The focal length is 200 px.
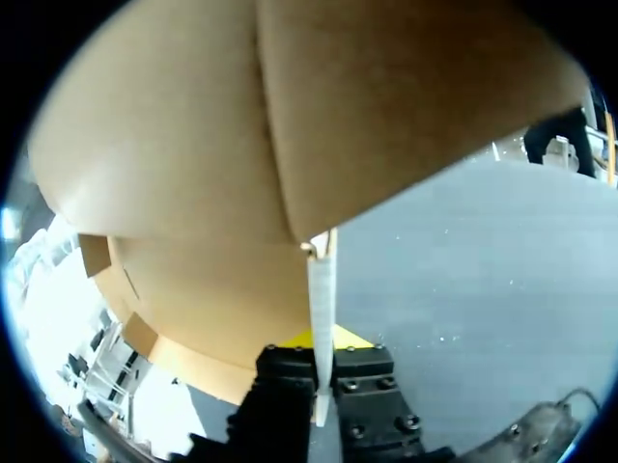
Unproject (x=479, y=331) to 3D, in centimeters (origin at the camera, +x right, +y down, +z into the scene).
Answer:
(14.2, 7.6, 13.1)

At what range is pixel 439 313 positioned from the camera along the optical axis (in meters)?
0.17

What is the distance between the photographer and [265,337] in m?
0.12

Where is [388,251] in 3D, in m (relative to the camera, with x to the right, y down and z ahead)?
(0.091, 0.005, 0.272)

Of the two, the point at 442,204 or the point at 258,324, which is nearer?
the point at 258,324

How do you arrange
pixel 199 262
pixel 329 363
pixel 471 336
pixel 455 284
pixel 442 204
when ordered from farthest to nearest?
pixel 442 204 → pixel 455 284 → pixel 471 336 → pixel 199 262 → pixel 329 363

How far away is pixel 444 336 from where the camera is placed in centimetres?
14.9

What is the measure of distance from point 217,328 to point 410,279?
0.669 ft

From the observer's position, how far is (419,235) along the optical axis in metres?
0.26

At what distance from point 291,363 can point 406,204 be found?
33.8 cm

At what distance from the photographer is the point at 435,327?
0.527 ft

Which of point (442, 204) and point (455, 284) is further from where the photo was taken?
point (442, 204)

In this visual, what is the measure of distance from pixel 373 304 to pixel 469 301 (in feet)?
0.36

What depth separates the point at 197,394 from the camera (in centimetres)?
20.4

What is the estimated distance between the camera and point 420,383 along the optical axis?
0.13 metres

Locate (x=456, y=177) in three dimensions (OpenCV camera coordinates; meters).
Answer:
(0.266, -0.139, 0.324)

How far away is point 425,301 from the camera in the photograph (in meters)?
0.19

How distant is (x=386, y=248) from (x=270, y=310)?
0.697ft

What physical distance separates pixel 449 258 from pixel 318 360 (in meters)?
0.21

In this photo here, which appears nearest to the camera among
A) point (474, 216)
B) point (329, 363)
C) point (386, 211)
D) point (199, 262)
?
point (329, 363)

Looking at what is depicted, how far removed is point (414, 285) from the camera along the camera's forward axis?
21.0cm

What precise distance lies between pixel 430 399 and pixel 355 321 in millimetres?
119

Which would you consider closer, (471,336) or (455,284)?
(471,336)
